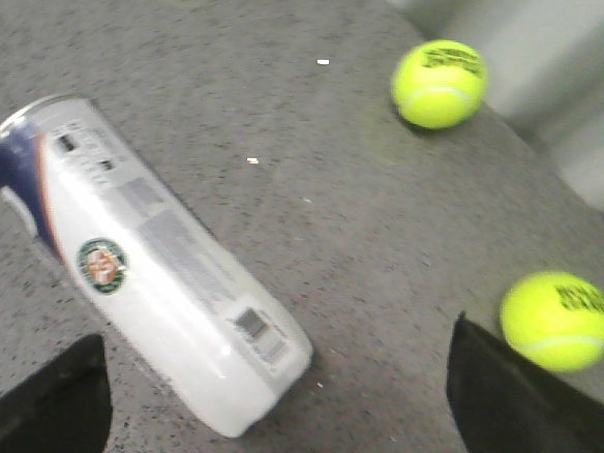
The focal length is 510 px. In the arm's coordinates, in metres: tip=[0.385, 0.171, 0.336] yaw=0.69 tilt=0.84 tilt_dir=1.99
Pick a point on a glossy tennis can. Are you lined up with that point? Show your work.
Glossy tennis can: at (195, 314)
Where the gripper would land if lowered straight down: (179, 430)
Gap right in the picture ≈ -0.003 m
Gap up in the picture ≈ 0.048 m
Picture right, in the arm's axes = (cos(yaw), sin(yaw)) = (cos(0.69), sin(0.69)) = (0.771, 0.637)
Picture up, in the arm's axes = (-sin(yaw), cos(yaw)) = (-0.637, 0.771)
Move = gap right * picture right + gap up * picture up = -0.003 * (0.771, 0.637) + 0.048 * (-0.637, 0.771) = (-0.033, 0.035) m
Target = tip + move = (0.385, 0.171) + (-0.033, 0.035) = (0.352, 0.206) m
Distance to move = sqrt((-0.033)^2 + 0.035^2) = 0.048 m
Lined up (within 0.02 m)? 0.048 >= 0.02, so no
